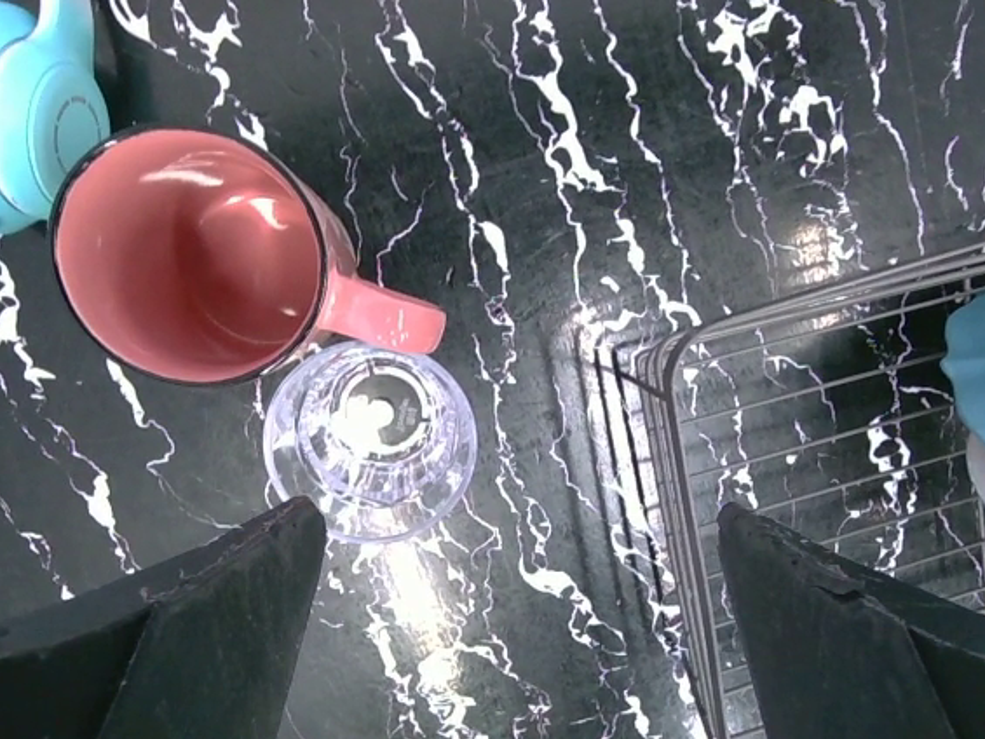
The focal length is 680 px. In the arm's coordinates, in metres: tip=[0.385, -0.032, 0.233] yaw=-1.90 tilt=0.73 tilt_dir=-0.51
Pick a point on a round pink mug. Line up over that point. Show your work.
Round pink mug: pixel (203, 262)
Where the gripper would land: (464, 399)
Gap right in the image ≈ -0.126 m
Gap up in the image ≈ 0.069 m
Image right, in the arm's axes = (cos(yaw), sin(yaw)) = (cos(-1.90), sin(-1.90)) = (-0.323, -0.946)
Image up, in the arm's axes = (-sin(yaw), cos(yaw)) = (0.946, -0.323)
Move = gap right × image right + gap up × image up = -0.126 × (-0.323, -0.946) + 0.069 × (0.946, -0.323) = (0.106, 0.097) m
New position = tip + move = (0.385, -0.032) + (0.106, 0.097) = (0.491, 0.065) m
Distance to move = √(0.106² + 0.097²) = 0.144 m
Already lined up (within 0.02 m)? 0.144 ≥ 0.02, so no
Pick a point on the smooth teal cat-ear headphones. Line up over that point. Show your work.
Smooth teal cat-ear headphones: pixel (39, 112)
Where the gripper would land: (464, 399)
Gap right in the image ≈ -0.163 m
Gap up in the image ≈ 0.118 m
Image right, in the arm's axes = (cos(yaw), sin(yaw)) = (cos(-1.90), sin(-1.90)) = (-0.323, -0.946)
Image up, in the arm's axes = (-sin(yaw), cos(yaw)) = (0.946, -0.323)
Move = gap right × image right + gap up × image up = -0.163 × (-0.323, -0.946) + 0.118 × (0.946, -0.323) = (0.164, 0.116) m
New position = tip + move = (0.385, -0.032) + (0.164, 0.116) = (0.549, 0.084) m
Distance to move = √(0.164² + 0.116²) = 0.201 m
Already lined up (within 0.02 m)? 0.201 ≥ 0.02, so no
